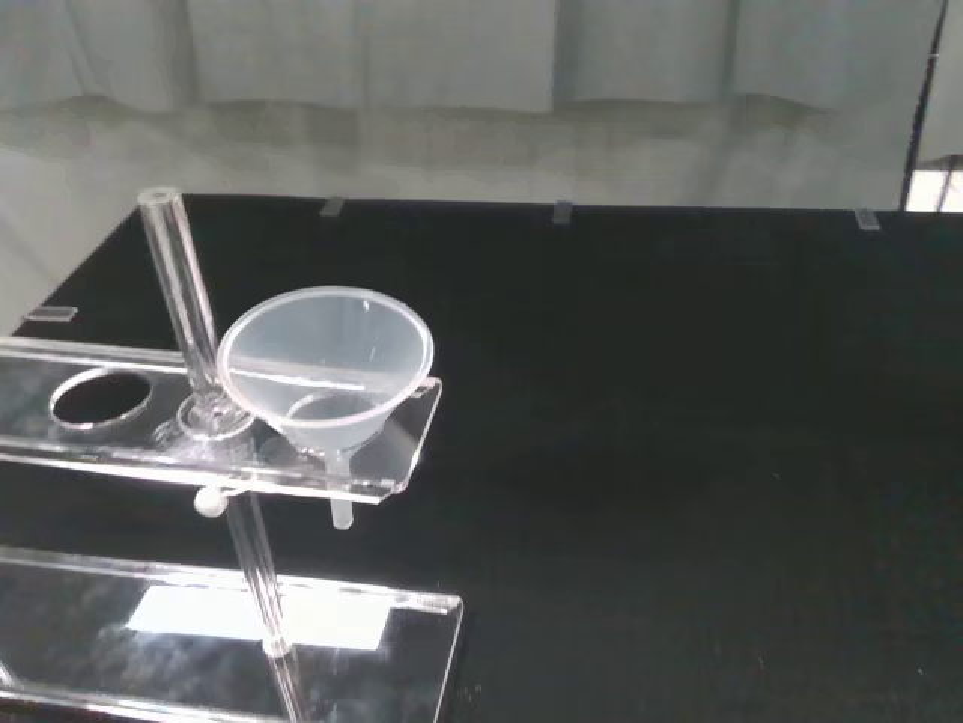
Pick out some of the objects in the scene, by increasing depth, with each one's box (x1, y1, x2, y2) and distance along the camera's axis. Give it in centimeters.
1. clear acrylic funnel stand: [0, 188, 463, 723]; 42.0 cm
2. clear plastic funnel: [217, 286, 433, 473]; 42.3 cm
3. grey curtain: [0, 0, 939, 113]; 94.6 cm

